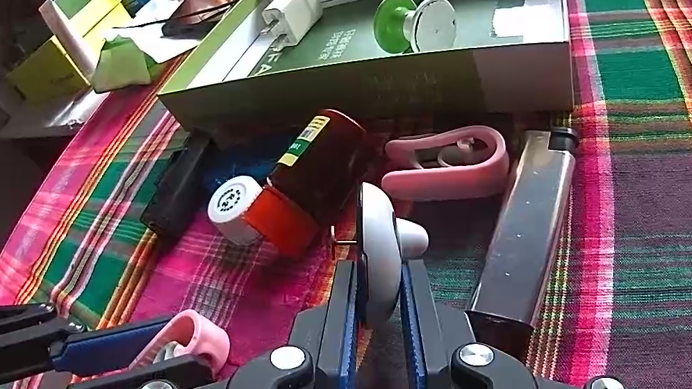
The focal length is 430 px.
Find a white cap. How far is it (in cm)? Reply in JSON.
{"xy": [232, 199], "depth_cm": 18.2}
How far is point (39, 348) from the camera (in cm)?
12.1
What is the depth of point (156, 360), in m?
0.135
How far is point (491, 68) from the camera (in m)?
0.162
